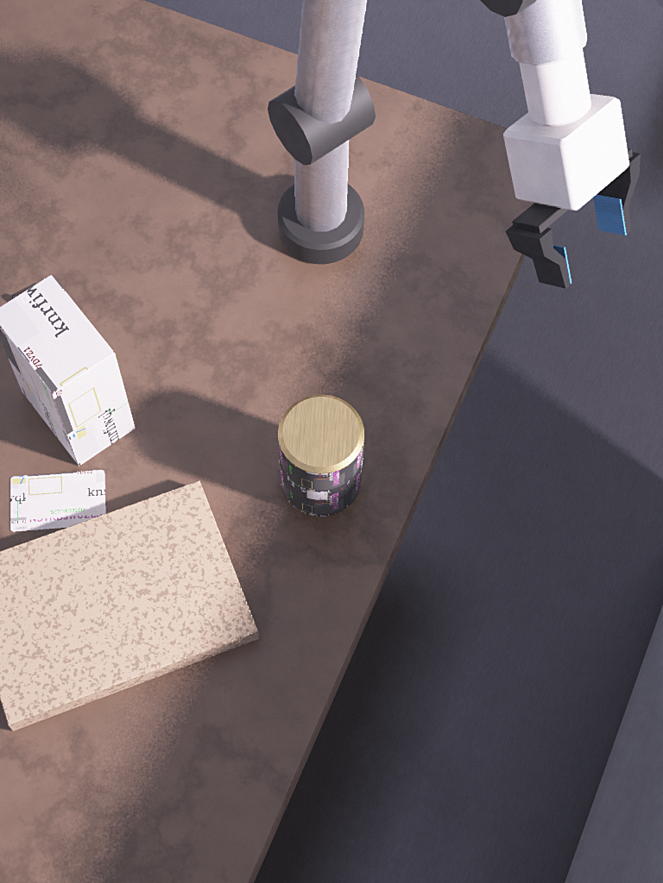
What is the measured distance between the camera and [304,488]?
4.324 ft

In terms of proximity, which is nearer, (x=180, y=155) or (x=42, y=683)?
(x=42, y=683)

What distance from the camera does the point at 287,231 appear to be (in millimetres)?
1459

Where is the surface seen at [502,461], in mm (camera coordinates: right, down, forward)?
(248, 29, 2186)

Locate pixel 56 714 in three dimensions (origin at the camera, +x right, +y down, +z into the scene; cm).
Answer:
(-23.6, 23.5, 129.9)

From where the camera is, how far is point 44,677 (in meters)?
1.290

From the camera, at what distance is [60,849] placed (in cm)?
125.5

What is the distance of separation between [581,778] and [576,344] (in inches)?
25.49

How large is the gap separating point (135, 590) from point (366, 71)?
1.376 metres

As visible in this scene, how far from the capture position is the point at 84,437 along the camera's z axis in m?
1.355

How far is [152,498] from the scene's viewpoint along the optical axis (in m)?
1.356

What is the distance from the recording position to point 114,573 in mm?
1328

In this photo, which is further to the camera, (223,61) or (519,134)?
(223,61)

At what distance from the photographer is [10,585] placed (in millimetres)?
1323

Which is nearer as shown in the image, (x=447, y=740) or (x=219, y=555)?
(x=219, y=555)

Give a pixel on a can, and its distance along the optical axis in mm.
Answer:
[320, 454], 1282 mm

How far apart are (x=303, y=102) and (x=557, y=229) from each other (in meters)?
1.132

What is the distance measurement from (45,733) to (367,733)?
0.800 m
